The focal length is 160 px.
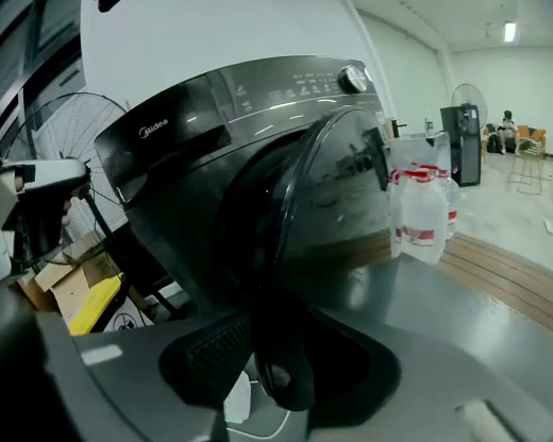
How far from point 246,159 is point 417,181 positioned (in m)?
0.799

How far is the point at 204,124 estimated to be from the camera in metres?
0.202

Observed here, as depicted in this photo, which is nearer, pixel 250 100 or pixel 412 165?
pixel 250 100

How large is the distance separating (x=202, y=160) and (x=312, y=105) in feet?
0.670

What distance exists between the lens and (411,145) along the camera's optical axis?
0.978 metres

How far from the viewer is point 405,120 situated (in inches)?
49.84

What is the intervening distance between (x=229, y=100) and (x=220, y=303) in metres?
0.355

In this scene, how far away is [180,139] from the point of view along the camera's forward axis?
0.647 feet

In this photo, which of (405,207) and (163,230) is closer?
(163,230)

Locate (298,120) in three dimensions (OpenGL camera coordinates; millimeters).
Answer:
(35, 167, -243)

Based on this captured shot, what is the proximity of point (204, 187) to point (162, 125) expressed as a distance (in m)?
0.110

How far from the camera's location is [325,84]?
9.68 inches

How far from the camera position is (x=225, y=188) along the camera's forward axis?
0.237m

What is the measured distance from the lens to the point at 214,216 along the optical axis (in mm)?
242

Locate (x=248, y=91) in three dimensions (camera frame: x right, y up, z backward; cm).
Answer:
(-4.4, 19.6, -20.7)

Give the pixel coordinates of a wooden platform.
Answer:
[516, 282]

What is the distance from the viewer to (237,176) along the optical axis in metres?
0.238

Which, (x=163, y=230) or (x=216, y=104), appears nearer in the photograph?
(x=216, y=104)
